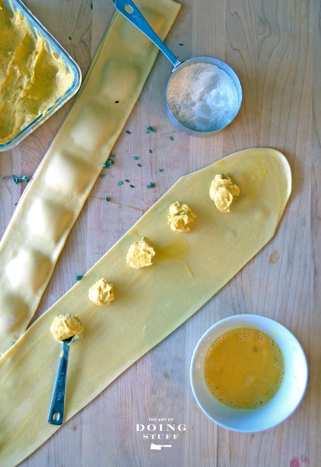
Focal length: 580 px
Input: Looking at the white bowl, how wide is it?
Output: About 135 millimetres.
Input: Wider than 120 millimetres? I mean the beaten egg.
Output: Nope.
Input: What's the range from the camera to the white bowl?
Output: About 681 millimetres.
Input: What is the maximum extent of the spoon with filling @ <67, 337>?
Output: About 132 millimetres.
Input: I'm about to grab the white flour @ <202, 96>. How wide is it?
Output: About 79 millimetres.
Input: Work out how long the spoon handle @ <59, 389> is.
Output: About 97 millimetres.
Input: Give me the range from the camera to the spoon handle @ <59, 389>.
Output: About 690 millimetres.
